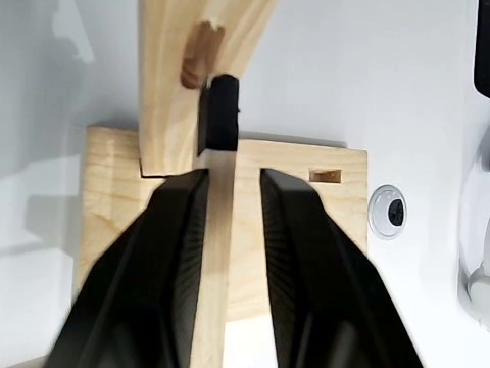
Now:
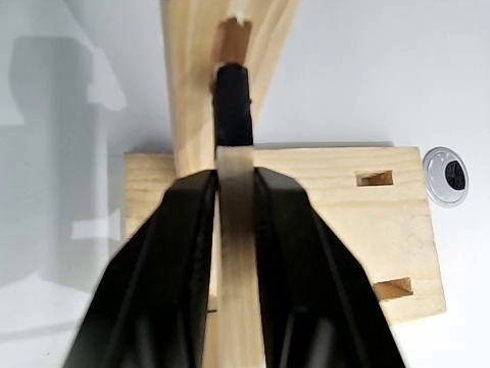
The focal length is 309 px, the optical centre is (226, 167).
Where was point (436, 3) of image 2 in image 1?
[415, 49]
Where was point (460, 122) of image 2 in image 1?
[411, 163]
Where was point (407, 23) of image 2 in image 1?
[386, 62]
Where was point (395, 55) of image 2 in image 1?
[369, 90]
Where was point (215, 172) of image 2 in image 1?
on the gripper
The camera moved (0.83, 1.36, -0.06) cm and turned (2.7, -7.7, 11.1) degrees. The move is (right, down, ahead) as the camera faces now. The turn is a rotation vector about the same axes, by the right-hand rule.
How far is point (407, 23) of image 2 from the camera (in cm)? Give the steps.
Match in image 1: (386, 62)
Lens distortion: small
Corrected for the turn = (386, 62) rotated by (-2.7, 7.7, -11.1) degrees = (415, 36)
Disparity in y = 36 - 23 = 13 px
Pixels from centre = 36 - 167 = -131 px
Depth = (focal length * move down - pixels from centre * move ahead) / disparity = (309 * 1.36 - (-131) * (-0.06)) / 13 = (420.24 - 7.86) / 13 = 412.38 / 13 = 31.7 cm
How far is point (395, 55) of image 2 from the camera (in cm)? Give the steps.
Match in image 1: (369, 90)
Lens distortion: small
Corrected for the turn = (369, 90) rotated by (-2.7, 7.7, -11.1) degrees = (403, 69)
Disparity in y = 69 - 55 = 14 px
Pixels from centre = 69 - 167 = -98 px
Depth = (focal length * move down - pixels from centre * move ahead) / disparity = (309 * 1.36 - (-98) * (-0.06)) / 14 = (420.24 - 5.88) / 14 = 414.36 / 14 = 29.6 cm
